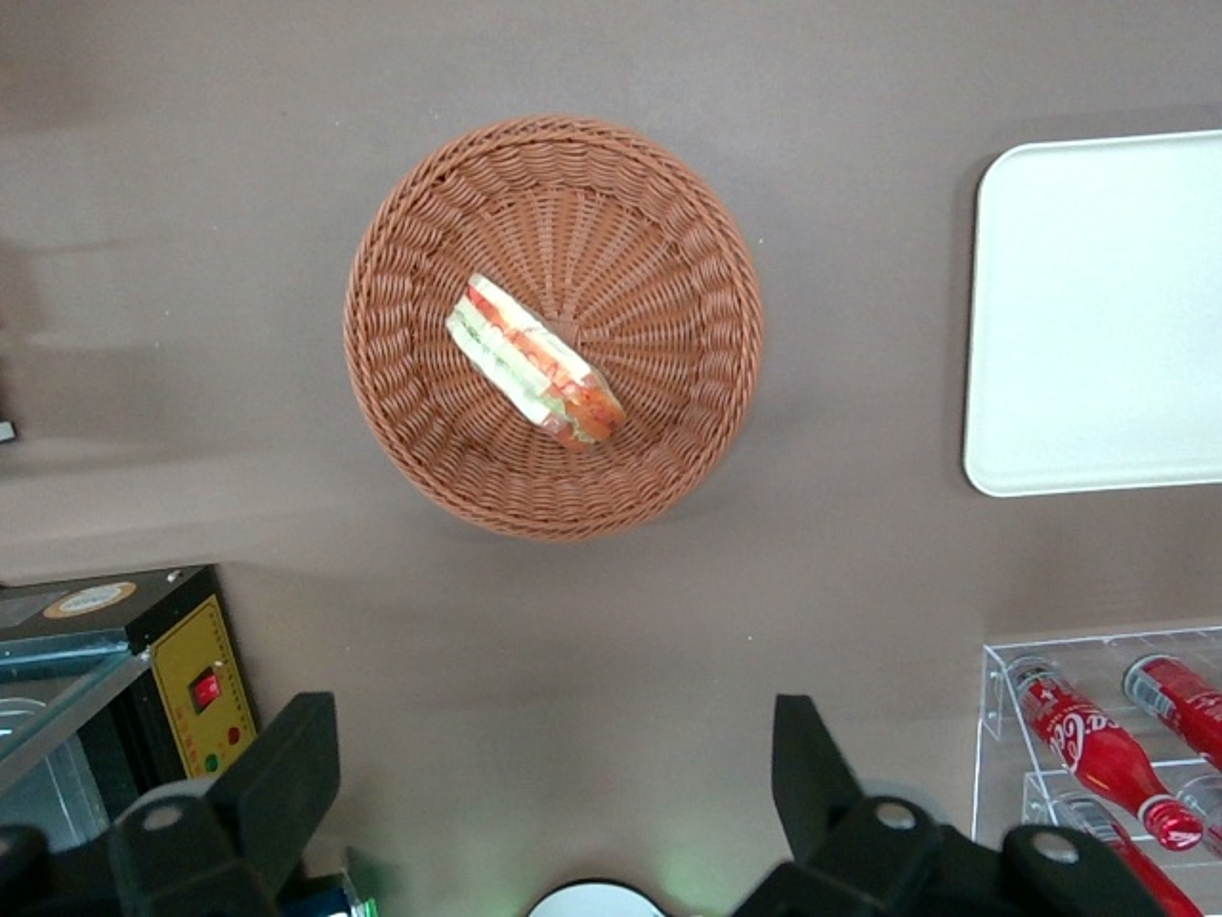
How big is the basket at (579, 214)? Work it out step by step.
Real size ≈ 29.1 cm
Edges: (553, 117), (553, 539)
Size in the image = 539 − 117 = 422 px
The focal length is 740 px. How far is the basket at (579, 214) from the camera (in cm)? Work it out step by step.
Distance = focal length × real size / size in the image = 740 × 29.1 / 422 = 51.0 cm
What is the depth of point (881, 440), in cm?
59.3
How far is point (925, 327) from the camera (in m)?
0.57
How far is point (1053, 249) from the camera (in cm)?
55.2
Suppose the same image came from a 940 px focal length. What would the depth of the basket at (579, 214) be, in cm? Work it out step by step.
Distance = focal length × real size / size in the image = 940 × 29.1 / 422 = 64.8 cm
